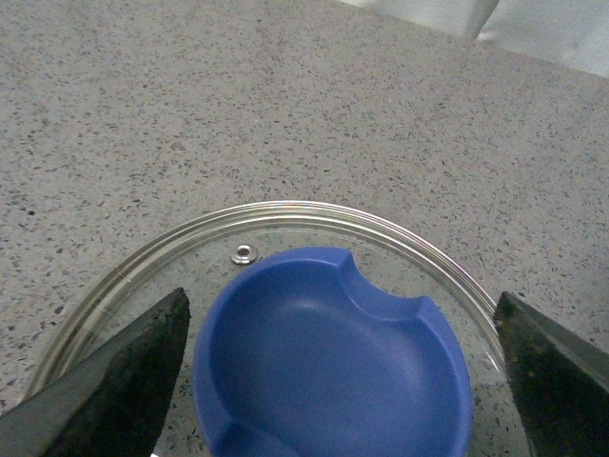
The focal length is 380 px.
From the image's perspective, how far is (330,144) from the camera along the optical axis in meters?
0.208

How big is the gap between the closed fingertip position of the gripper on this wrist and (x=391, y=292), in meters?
0.053

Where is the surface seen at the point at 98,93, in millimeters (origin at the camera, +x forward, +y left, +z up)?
(206, 113, 77)

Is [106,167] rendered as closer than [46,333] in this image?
No

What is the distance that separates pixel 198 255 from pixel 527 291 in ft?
0.463

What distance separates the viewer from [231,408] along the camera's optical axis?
70 mm

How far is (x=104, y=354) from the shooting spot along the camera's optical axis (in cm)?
7.2

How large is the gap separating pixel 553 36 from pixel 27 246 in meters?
0.391

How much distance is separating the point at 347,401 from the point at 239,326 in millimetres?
28

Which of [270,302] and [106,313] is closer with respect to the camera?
[270,302]

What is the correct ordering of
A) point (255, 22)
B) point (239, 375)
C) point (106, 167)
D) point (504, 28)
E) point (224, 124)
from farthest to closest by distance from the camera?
1. point (504, 28)
2. point (255, 22)
3. point (224, 124)
4. point (106, 167)
5. point (239, 375)

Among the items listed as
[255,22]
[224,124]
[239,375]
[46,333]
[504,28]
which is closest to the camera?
[239,375]

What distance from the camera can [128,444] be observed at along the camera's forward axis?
7.4 cm

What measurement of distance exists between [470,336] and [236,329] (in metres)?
0.100

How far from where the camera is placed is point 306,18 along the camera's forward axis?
1.000 feet

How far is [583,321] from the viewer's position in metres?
0.159

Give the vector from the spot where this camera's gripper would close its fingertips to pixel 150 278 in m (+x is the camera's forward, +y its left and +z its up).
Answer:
(0.040, 0.067, 0.002)

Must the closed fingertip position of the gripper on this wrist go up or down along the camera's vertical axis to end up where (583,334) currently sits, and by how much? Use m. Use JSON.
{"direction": "down", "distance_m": 0.023}

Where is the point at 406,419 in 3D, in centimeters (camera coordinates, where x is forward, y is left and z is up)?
(7.8, -2.1, -3.8)

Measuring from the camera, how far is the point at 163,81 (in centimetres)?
22.2

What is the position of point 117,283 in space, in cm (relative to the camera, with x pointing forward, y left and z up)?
(13.7, 6.8, -1.8)

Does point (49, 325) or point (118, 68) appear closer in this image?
point (49, 325)

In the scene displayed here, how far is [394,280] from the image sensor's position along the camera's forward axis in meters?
0.153

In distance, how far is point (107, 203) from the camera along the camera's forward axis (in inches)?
6.34

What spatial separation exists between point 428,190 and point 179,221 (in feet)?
0.405

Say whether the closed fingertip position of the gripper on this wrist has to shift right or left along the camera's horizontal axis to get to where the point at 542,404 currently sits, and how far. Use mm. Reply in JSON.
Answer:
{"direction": "right", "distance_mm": 41}

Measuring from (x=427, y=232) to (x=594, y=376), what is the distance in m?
0.111
